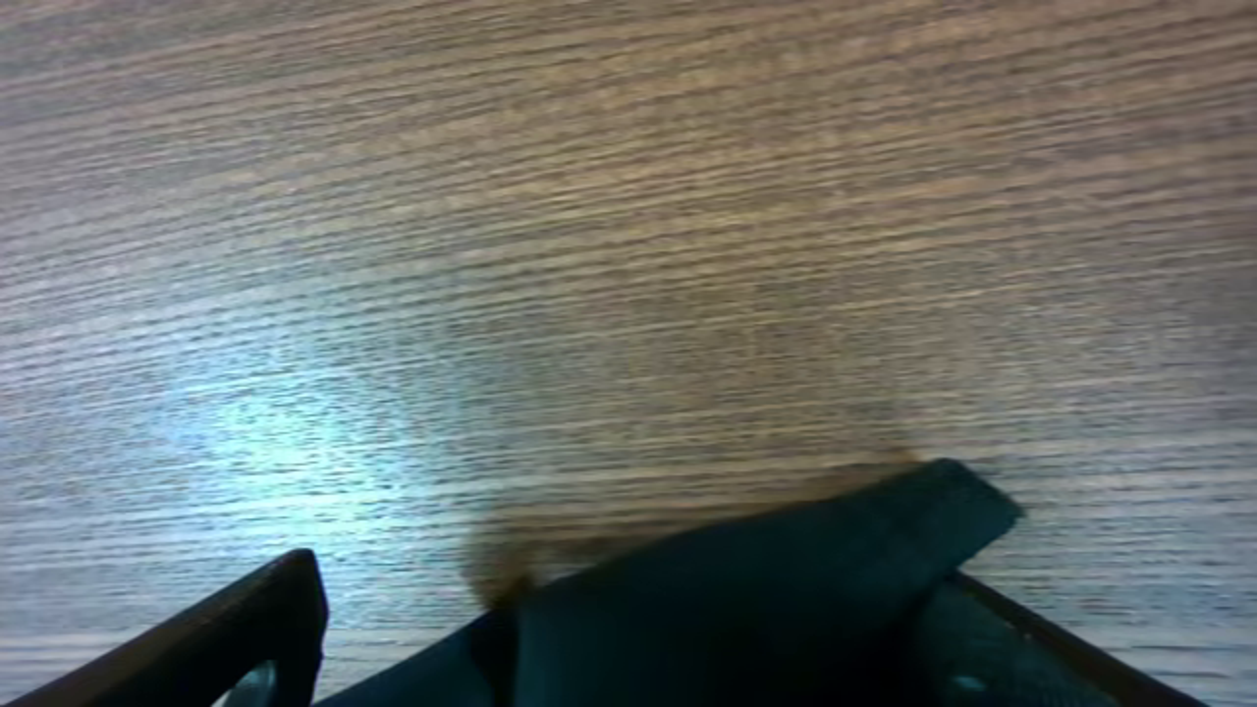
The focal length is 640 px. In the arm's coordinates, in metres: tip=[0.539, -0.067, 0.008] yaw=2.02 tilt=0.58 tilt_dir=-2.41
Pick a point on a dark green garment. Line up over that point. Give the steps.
Dark green garment: at (792, 607)
Going straight down, the gripper lands at: (634, 568)
Gap right in the picture ≈ 0.026 m
Gap up in the picture ≈ -0.004 m
Picture right, in the arm's axes = (cos(yaw), sin(yaw)) = (cos(2.02), sin(2.02)) = (-0.434, 0.901)
Picture up, in the arm's axes = (-sin(yaw), cos(yaw)) = (-0.901, -0.434)
Move = gap right × picture right + gap up × picture up = 0.026 × (-0.434, 0.901) + (-0.004) × (-0.901, -0.434) = (-0.008, 0.025) m
New position = tip + move = (0.539, -0.067) + (-0.008, 0.025) = (0.531, -0.042) m
Distance to move = √((-0.008)² + 0.025²) = 0.026 m
Lined up before the move (within 0.02 m)? 0.026 ≥ 0.02, so no
